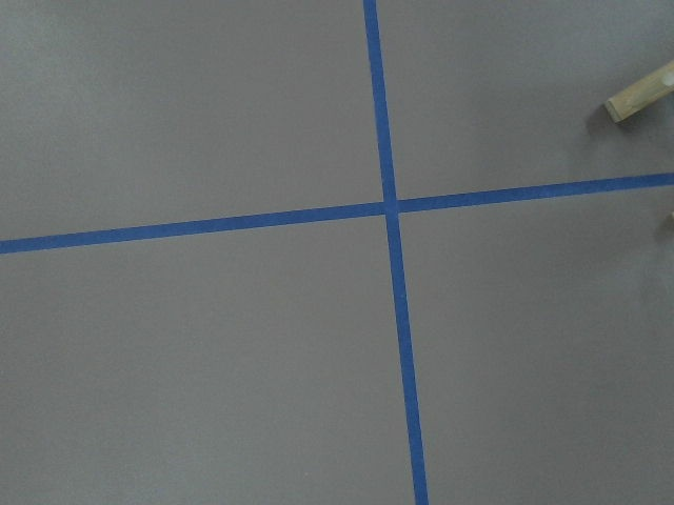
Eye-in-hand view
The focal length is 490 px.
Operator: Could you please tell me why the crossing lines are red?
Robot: They're actually blue, not red.
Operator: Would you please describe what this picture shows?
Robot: It shows a plain grey surface divided by two crossing blue lines, with a pale yellowish object partly in view at the upper right and a tiny bit of something pale at the right edge.
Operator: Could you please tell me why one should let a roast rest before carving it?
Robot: Resting helps the meat hold on to its juices when it is sliced.
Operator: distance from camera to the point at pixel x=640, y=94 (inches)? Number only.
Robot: 13.8
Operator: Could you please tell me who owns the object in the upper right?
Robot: Sorry, the photo can't show that.
